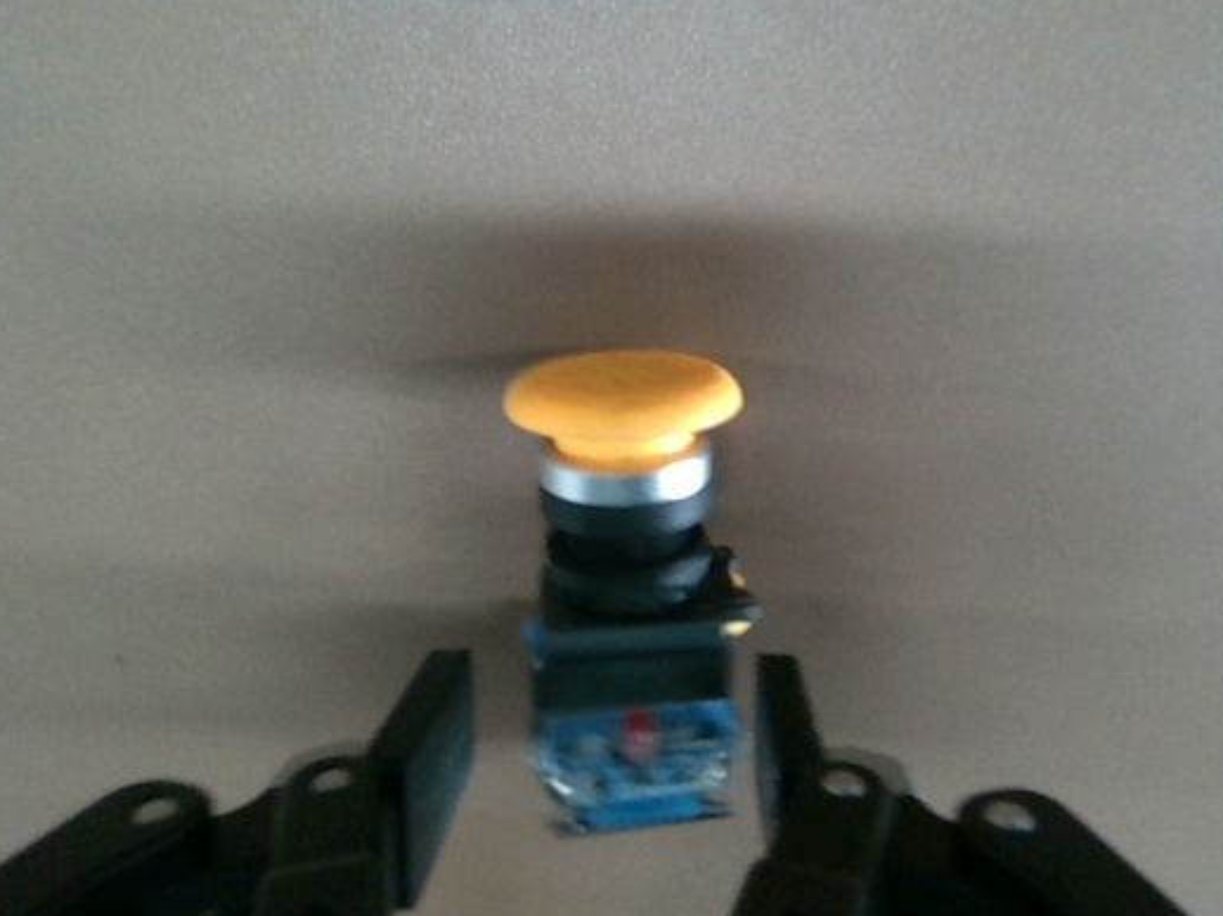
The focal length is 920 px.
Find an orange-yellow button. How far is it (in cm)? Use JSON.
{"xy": [620, 410], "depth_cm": 14.8}
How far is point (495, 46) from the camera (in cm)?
15.7
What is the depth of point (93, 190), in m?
0.160
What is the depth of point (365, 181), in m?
0.161
